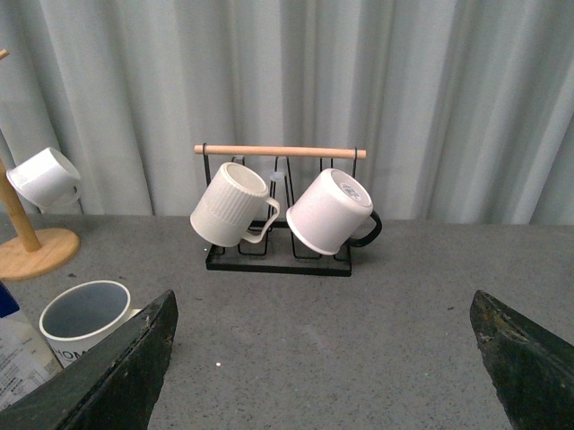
fingertips to the cup at pixel (236, 194) under 50 centimeters? True or false?
True

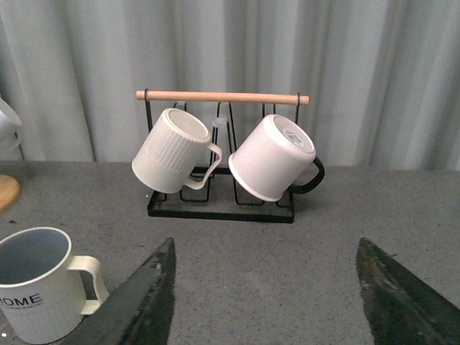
fingertips to the cup at pixel (29, 270) under 76 centimeters? True or false?
True

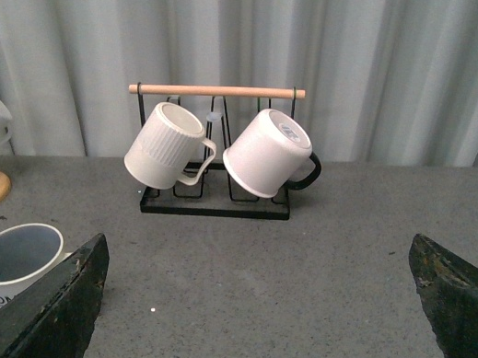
fingertips to the cup at pixel (170, 137) under 20 centimeters? True or false?
False

